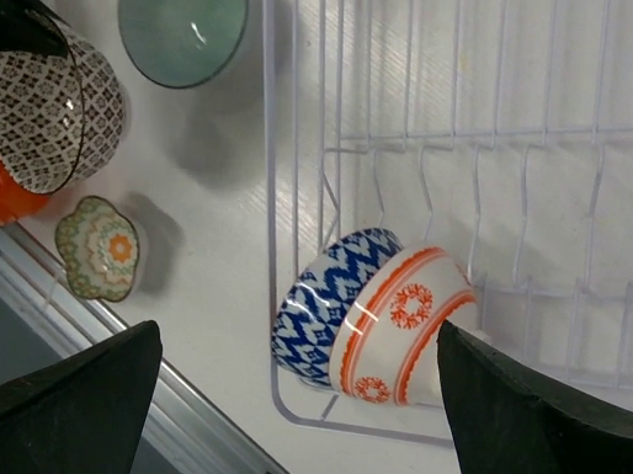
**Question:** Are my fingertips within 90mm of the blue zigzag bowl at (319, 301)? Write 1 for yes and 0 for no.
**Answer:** 0

